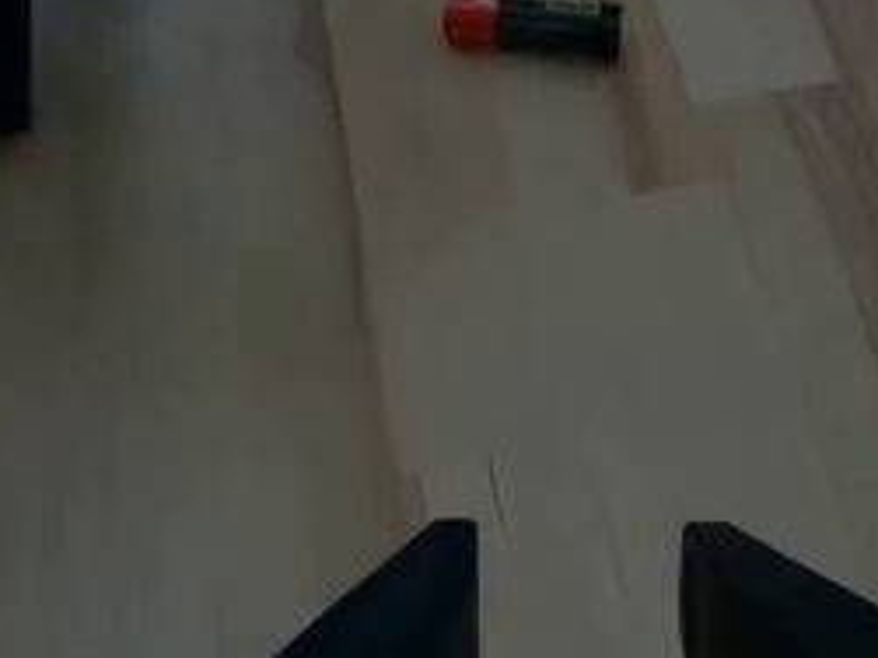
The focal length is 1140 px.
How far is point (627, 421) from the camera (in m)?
0.26
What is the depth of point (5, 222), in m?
0.30
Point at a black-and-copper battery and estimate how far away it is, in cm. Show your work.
Position in the image: (505, 22)
Opposite edges: (445, 18), (619, 32)
Span in the image = √((619 − 445)² + (32 − 18)²) = 175 px
Physical span ≈ 4.8 cm
Depth = focal length × physical span / span in the image = 1140 × 4.8 / 175 = 31.3 cm
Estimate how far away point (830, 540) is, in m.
0.24
